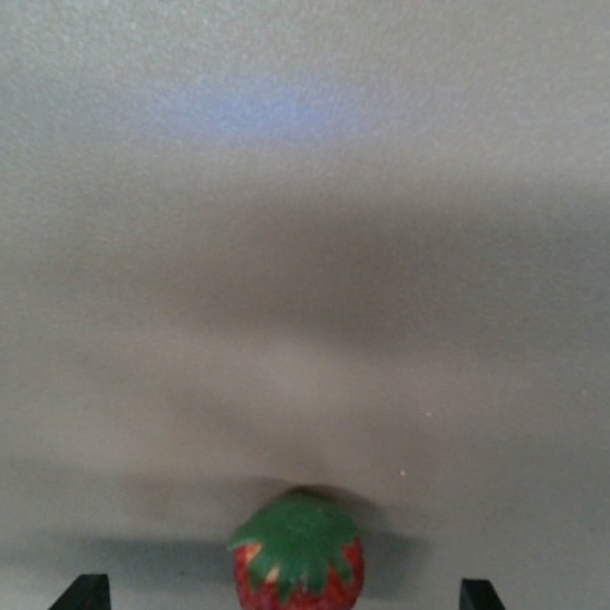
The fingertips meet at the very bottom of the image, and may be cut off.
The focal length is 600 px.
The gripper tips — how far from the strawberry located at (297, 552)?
36mm

